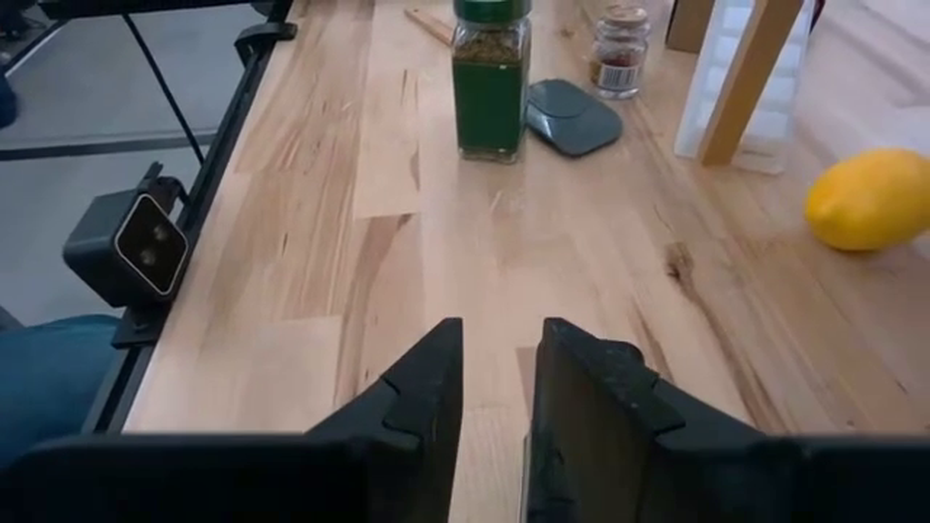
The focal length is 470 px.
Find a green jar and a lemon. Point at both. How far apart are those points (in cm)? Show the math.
Green jar: pixel (488, 80), depth ≈ 28.3 cm
Lemon: pixel (869, 201), depth ≈ 23.3 cm
Gap across the image ≈ 20.3 cm
Depth gap = 28.3 - 23.3 = 5.0 cm
Straight-line distance = sqrt(gap across the image^2 + depth gap^2) = sqrt(20.3^2 + 5.0^2) = 20.9 cm
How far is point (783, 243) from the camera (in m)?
0.268
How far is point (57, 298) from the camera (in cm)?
135.9
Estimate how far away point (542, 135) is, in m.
0.341
